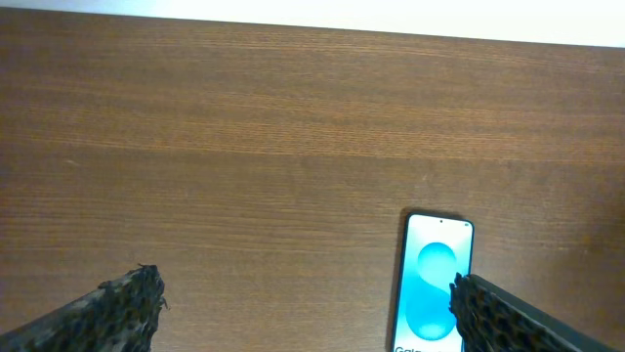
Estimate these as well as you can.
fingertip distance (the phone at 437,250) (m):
0.287
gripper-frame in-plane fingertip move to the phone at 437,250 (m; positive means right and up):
(0.135, -0.152)
